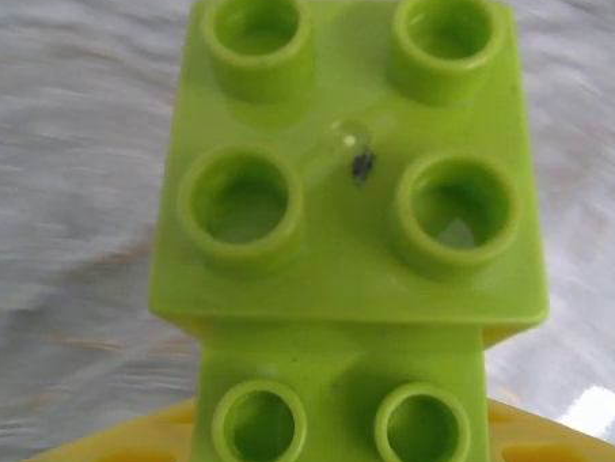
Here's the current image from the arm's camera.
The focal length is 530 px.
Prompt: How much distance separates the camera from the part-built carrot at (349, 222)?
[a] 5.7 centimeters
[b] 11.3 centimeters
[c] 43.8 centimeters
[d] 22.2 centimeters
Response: [a] 5.7 centimeters

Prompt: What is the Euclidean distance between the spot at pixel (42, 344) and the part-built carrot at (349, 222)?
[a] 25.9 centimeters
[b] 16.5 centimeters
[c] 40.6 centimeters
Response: [b] 16.5 centimeters

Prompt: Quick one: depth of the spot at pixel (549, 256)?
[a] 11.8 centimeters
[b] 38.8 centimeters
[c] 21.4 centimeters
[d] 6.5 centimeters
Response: [c] 21.4 centimeters

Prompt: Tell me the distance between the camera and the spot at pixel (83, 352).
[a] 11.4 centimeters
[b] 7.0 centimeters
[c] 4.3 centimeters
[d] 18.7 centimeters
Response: [d] 18.7 centimeters

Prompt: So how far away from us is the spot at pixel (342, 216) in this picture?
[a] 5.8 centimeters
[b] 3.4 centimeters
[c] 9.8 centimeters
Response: [a] 5.8 centimeters

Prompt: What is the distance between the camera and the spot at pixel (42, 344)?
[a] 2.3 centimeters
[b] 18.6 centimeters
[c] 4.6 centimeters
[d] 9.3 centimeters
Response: [b] 18.6 centimeters

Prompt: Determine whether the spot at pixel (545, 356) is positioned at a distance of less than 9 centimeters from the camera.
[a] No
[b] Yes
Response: [a] No

